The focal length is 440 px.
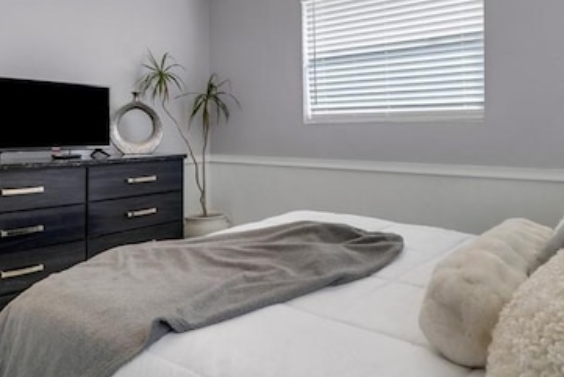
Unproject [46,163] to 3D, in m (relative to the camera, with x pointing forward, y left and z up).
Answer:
(2.77, 1.44, 0.16)

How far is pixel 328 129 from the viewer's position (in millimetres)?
3557

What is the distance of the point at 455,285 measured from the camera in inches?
37.1

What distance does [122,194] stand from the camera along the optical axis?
3.20m

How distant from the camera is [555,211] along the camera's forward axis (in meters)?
2.58

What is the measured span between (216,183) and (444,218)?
7.54 feet

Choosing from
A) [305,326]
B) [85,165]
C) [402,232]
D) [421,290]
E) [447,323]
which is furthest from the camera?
[85,165]

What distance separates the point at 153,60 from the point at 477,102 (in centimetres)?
269

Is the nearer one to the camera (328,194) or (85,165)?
(85,165)

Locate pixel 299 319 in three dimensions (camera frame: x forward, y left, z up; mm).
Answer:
(1151, -48, -332)

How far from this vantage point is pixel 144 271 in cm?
149

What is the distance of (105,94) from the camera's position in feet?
10.8

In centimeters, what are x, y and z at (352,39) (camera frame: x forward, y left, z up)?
(338, -57, 120)

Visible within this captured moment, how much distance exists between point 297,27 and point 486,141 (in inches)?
72.0

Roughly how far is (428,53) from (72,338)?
2.76m

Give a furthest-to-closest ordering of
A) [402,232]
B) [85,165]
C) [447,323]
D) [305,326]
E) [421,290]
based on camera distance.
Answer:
1. [85,165]
2. [402,232]
3. [421,290]
4. [305,326]
5. [447,323]

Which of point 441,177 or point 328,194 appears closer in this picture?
point 441,177

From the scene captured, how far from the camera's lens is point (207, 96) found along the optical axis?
407cm

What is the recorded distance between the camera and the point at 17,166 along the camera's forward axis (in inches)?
104

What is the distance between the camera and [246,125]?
4.11 meters

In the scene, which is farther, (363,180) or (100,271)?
(363,180)

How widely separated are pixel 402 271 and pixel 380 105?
79.6 inches

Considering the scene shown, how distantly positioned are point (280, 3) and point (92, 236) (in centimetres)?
240
